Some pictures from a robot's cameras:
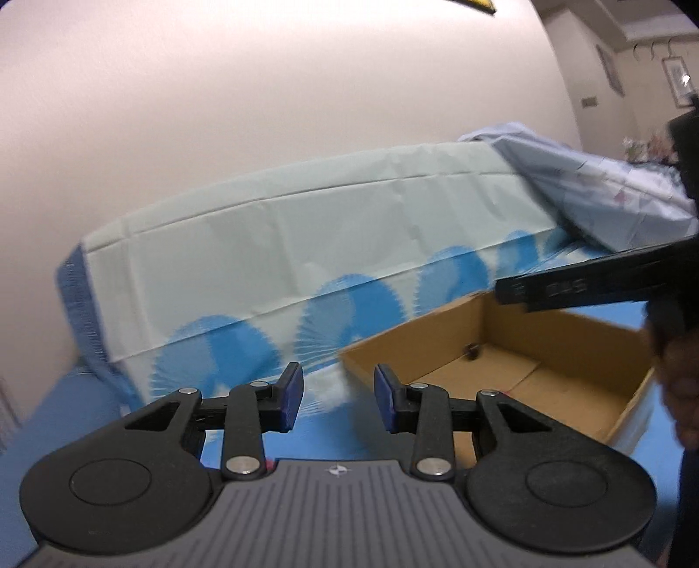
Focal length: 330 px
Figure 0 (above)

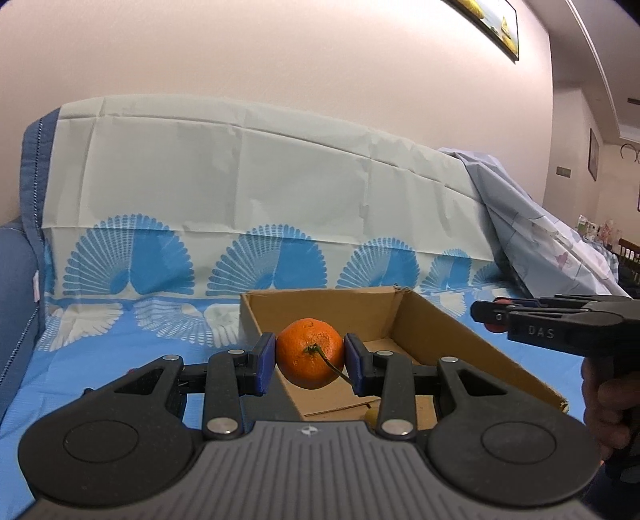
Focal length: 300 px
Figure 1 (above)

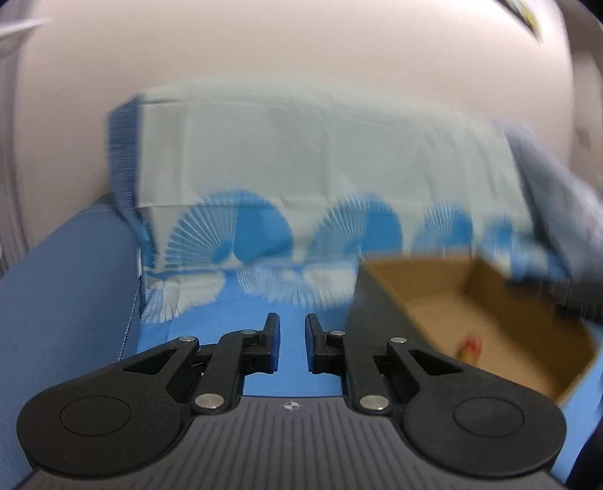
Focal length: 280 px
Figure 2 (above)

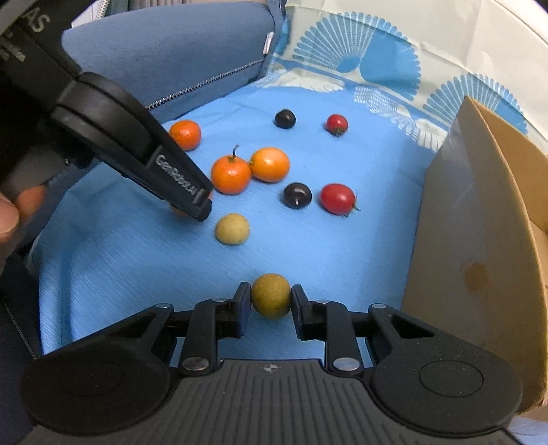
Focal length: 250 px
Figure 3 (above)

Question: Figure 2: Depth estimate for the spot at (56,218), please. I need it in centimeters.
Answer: about 61.3 cm

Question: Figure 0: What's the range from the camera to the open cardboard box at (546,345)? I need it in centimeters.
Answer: about 42.4 cm

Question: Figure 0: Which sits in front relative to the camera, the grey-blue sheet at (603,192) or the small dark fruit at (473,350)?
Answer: the small dark fruit

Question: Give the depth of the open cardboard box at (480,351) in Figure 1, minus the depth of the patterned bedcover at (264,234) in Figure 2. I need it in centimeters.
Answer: -23.8 cm

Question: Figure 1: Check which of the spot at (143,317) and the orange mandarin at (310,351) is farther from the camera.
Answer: the spot at (143,317)

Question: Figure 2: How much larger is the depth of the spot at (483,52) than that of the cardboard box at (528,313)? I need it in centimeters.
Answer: about 37.5 cm

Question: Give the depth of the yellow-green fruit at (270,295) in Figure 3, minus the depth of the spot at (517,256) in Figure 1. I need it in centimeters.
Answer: -81.8 cm

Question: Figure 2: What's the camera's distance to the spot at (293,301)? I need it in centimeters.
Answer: about 53.2 cm

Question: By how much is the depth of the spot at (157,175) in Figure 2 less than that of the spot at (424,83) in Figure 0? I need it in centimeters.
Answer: 43.8 cm

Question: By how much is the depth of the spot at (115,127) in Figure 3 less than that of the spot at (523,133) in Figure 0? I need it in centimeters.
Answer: 93.5 cm

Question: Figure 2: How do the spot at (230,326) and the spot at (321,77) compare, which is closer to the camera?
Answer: the spot at (230,326)

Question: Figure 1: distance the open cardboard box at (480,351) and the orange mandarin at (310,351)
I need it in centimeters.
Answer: about 33.3 cm

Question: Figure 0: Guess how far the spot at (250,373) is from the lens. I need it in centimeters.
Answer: about 60.9 cm

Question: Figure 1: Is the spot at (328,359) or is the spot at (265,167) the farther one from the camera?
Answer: the spot at (265,167)

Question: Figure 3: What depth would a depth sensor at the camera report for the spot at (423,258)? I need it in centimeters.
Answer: about 19.6 cm

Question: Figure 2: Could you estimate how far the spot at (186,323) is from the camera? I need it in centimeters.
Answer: about 44.4 cm

